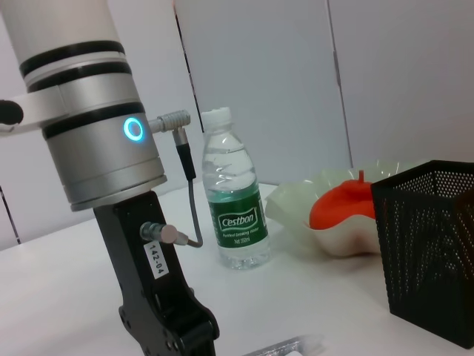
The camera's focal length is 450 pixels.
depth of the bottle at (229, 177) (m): 0.478
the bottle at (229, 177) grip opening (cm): 5.8
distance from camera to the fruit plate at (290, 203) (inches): 22.6
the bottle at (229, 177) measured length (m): 0.177
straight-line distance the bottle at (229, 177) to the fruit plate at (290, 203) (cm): 12.5
